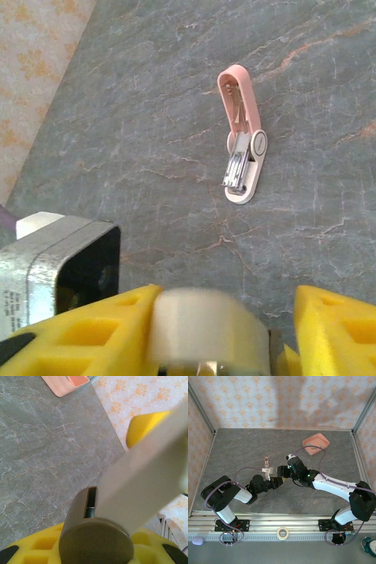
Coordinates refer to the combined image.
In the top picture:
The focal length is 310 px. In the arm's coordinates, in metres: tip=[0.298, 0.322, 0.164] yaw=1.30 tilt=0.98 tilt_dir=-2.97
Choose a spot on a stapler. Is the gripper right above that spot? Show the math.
Stapler: at (241, 149)
Going straight down, the gripper lands at: (229, 300)
Offset right in the image ≈ -0.064 m (as if seen from straight overhead; perspective puts the point's pixel right of the landing spot)
Offset up in the image ≈ 0.129 m
Image right, in the arm's axes = (cos(yaw), sin(yaw)) = (cos(1.30), sin(1.30)) = (0.267, 0.964)
Image up, in the arm's axes = (-sin(yaw), cos(yaw)) = (-0.964, 0.267)
Move = offset right * image right + offset up * image up = -0.064 * (0.267, 0.964) + 0.129 * (-0.964, 0.267) = (-0.141, -0.027) m
Target = tip + move = (0.298, 0.322) + (-0.141, -0.027) = (0.157, 0.295) m
Length of the move = sqrt((-0.141)^2 + (-0.027)^2) = 0.144 m
Lined up (within 0.02 m)? 0.144 >= 0.02, so no
